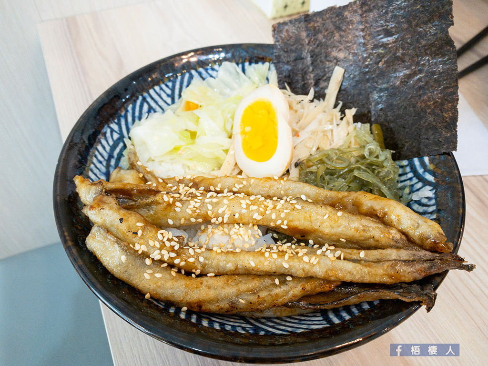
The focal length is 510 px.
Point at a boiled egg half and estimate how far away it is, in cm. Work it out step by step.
Position in the image: (262, 133)
Edge pixels: (262, 177), (264, 85)
Span in the image = √((264 − 262)² + (177 − 85)²) = 92 px
True span ≈ 5.7 cm
Depth = focal length × true span / span in the image = 510 × 5.7 / 92 = 31.6 cm
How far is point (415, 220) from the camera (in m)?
0.247
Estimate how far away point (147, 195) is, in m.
0.270
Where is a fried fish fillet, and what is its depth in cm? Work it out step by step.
Position in the image: (256, 259)
Edge pixels: (83, 209), (472, 268)
Span in the image = √((472 − 83)² + (268 − 209)²) = 393 px
True span ≈ 18.5 cm
Depth = focal length × true span / span in the image = 510 × 18.5 / 393 = 24.0 cm
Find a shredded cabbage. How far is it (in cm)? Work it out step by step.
Position in the image: (198, 125)
Edge pixels: (123, 164), (268, 63)
Span in the image = √((268 − 123)² + (164 − 63)²) = 177 px
True span ≈ 11.5 cm
Depth = focal length × true span / span in the image = 510 × 11.5 / 177 = 33.1 cm
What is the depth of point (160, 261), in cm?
24.4
